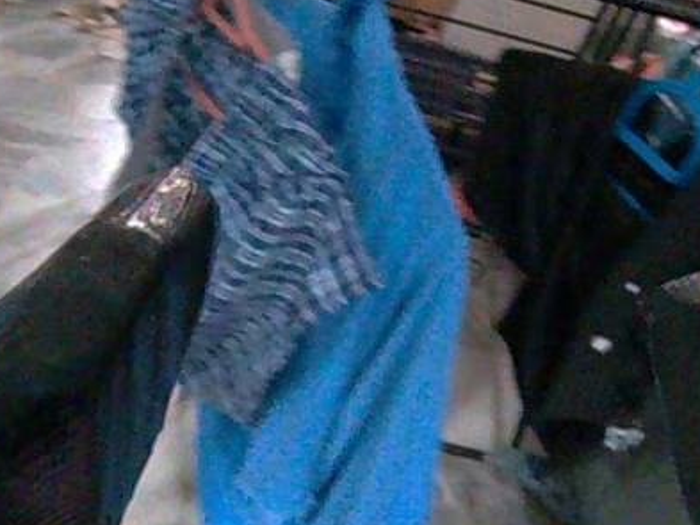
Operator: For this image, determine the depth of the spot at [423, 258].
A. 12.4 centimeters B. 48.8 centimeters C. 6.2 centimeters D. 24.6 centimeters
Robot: B.
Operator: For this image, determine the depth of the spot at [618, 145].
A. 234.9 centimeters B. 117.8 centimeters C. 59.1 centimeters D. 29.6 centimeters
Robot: C.
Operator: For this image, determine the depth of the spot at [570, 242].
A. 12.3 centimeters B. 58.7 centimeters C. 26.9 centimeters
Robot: B.
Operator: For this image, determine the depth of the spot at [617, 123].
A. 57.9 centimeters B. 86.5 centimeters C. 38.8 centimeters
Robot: A.
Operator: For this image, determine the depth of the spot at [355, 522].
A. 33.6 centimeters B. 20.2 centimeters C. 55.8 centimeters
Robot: C.
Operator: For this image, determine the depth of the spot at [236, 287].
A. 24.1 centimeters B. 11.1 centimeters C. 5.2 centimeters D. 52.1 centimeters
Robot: D.
